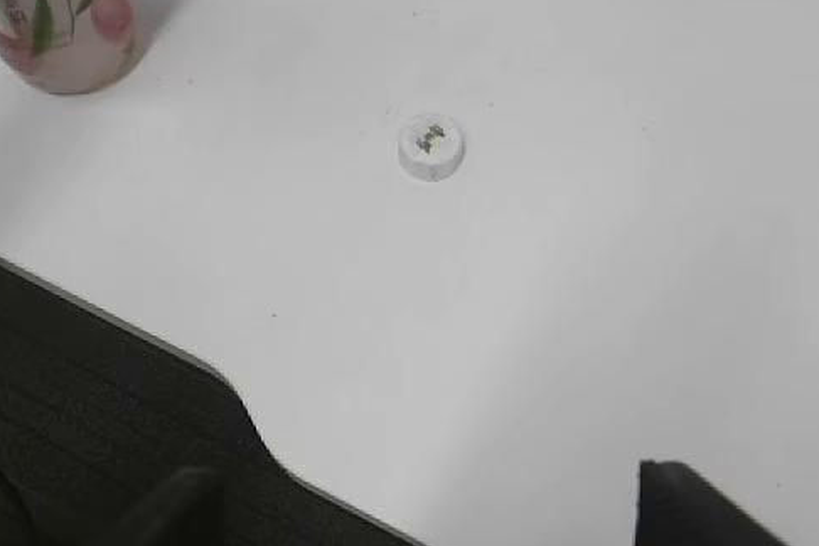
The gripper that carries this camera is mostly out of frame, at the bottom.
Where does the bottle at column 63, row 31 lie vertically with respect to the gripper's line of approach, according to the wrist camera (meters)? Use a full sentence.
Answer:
In the wrist view, the vertical jog that puts the tool tip in line with the bottle at column 63, row 31 is 0.051m up.
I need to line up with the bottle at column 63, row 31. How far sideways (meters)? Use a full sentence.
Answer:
Laterally, the bottle at column 63, row 31 lies away from the gripper tips by 0.155m left.
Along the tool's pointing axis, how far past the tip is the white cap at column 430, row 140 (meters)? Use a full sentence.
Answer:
The forward offset of the white cap at column 430, row 140 from the gripper's fingertips along the approach axis is 0.288m.
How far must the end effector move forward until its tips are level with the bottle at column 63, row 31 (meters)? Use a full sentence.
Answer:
The approach depth from the fingertips to the bottle at column 63, row 31 is about 0.289m.
